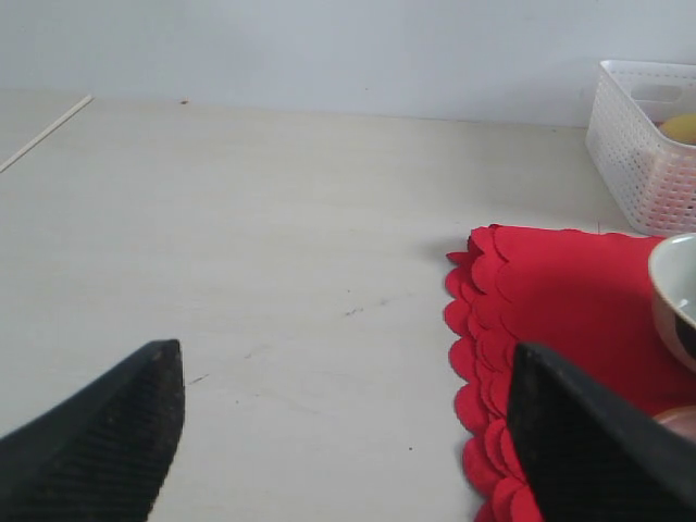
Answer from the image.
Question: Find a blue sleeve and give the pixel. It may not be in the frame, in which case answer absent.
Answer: absent

